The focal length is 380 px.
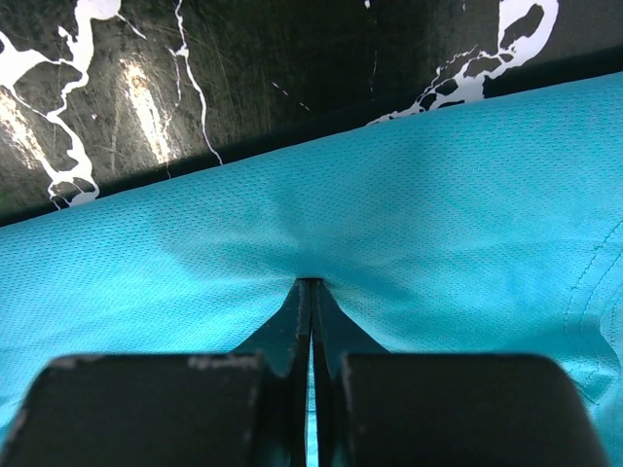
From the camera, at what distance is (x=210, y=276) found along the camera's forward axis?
0.442 feet

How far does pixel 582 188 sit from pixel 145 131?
0.137 metres

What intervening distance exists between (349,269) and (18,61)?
11.3 centimetres

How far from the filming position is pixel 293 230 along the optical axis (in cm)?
12.6

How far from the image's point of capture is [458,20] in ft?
0.317

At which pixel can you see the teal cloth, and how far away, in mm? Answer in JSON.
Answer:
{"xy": [409, 224], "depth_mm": 128}

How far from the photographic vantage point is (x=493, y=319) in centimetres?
15.7

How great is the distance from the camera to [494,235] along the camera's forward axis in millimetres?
133

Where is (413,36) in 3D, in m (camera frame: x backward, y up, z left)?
(-0.098, 0.052, -0.025)

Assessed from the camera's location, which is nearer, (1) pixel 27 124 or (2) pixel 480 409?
(2) pixel 480 409

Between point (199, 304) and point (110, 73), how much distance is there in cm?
8.1

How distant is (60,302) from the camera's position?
0.138 metres

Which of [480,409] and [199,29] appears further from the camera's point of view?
[199,29]

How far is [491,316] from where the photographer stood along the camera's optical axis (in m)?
0.156

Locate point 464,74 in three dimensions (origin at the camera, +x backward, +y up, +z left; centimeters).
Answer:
(-10.5, 4.5, -4.1)

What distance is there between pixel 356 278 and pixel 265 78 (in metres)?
0.075

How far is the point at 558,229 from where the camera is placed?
0.132m

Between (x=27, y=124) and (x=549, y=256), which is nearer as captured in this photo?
(x=27, y=124)
